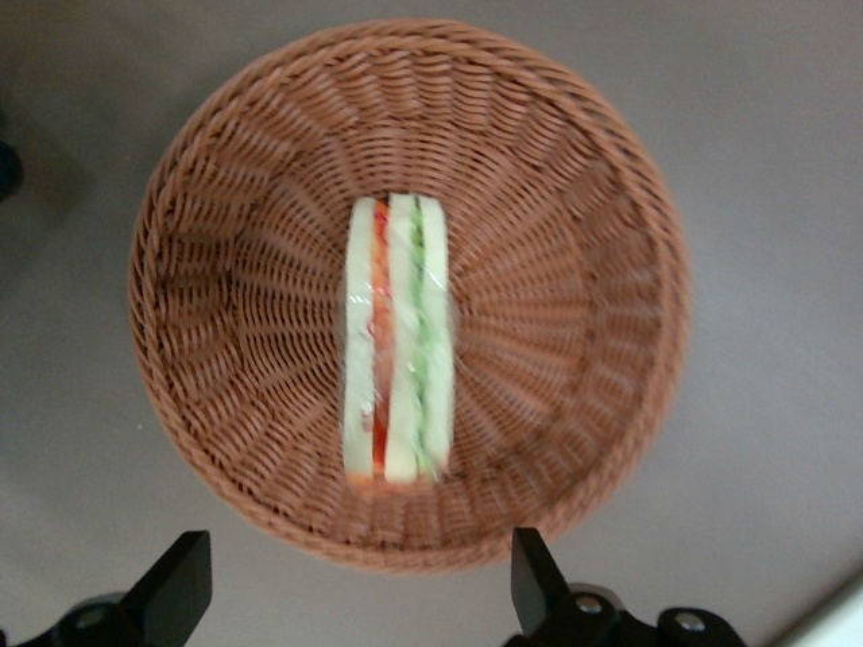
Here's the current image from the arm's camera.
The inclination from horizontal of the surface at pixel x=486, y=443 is 4 degrees.
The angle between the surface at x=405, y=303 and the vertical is 46 degrees.
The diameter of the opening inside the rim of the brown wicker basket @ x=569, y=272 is 27.2 centimeters.
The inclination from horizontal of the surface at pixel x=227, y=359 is 57 degrees.
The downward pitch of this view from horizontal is 78 degrees.
